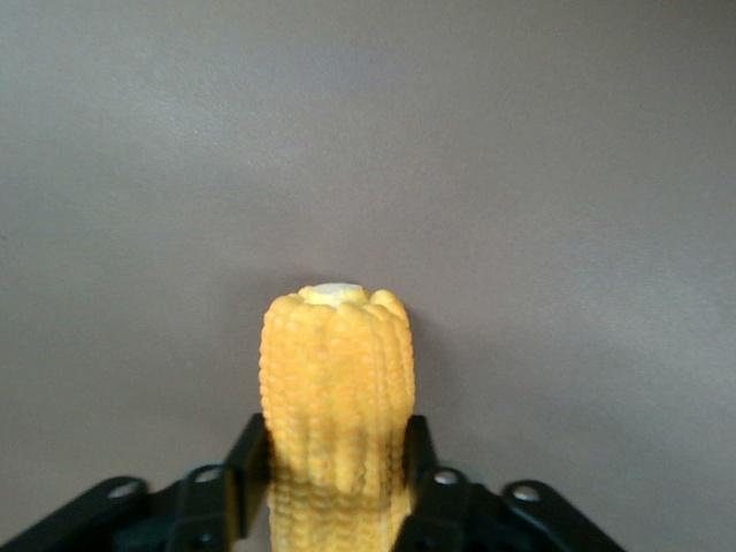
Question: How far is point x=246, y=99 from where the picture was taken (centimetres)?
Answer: 17.1 centimetres

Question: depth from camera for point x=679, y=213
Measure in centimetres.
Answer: 16.8 centimetres

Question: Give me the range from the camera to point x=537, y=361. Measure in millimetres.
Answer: 174 millimetres

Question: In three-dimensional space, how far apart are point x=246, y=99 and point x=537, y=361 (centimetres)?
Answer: 15.3 centimetres

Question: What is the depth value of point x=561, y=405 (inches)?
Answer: 6.9 inches

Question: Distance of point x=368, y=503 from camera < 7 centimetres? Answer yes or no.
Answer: no

